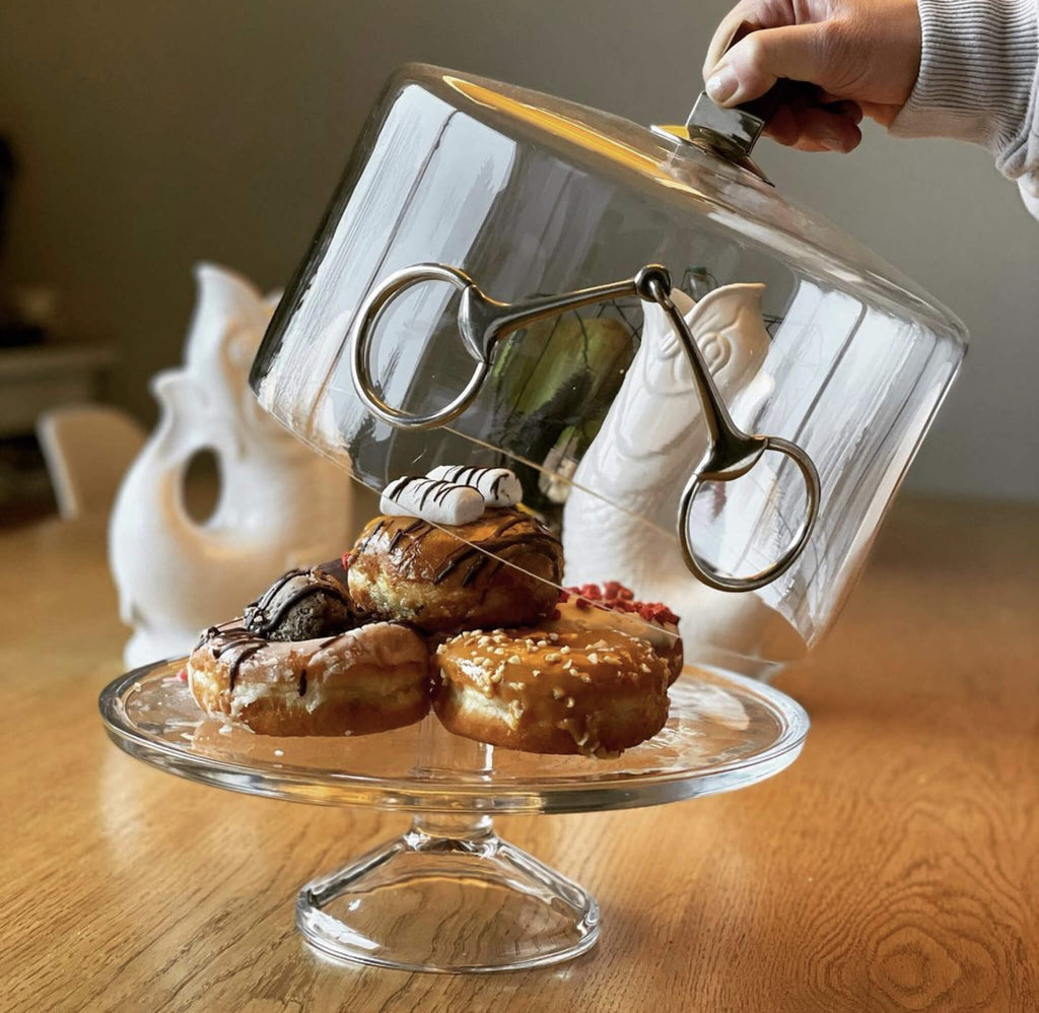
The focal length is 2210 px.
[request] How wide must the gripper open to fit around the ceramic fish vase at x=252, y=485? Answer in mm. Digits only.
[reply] 153
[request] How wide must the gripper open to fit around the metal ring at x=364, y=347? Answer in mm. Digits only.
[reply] 63
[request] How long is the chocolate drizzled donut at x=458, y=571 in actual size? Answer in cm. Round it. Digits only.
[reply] 9
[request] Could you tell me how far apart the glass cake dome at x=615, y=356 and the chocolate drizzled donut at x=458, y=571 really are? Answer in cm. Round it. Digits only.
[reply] 12
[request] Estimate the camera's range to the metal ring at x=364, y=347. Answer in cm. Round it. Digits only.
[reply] 88
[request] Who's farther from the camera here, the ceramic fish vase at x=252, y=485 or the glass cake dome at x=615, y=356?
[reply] ceramic fish vase
